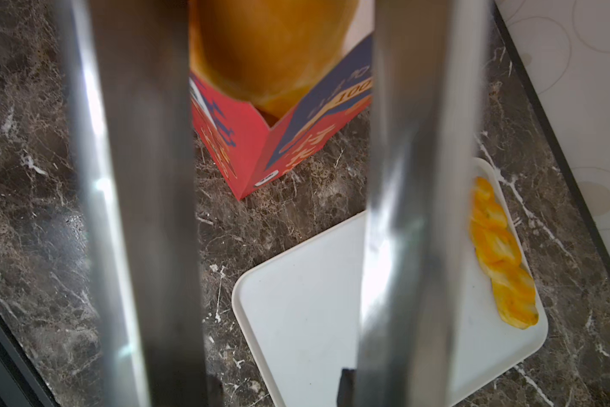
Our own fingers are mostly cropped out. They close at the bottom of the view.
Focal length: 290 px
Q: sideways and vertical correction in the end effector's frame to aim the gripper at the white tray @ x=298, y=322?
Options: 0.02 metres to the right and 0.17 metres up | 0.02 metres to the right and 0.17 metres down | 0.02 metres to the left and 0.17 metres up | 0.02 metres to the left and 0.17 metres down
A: 0.02 metres to the right and 0.17 metres down
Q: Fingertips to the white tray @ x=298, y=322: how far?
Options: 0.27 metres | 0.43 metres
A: 0.27 metres
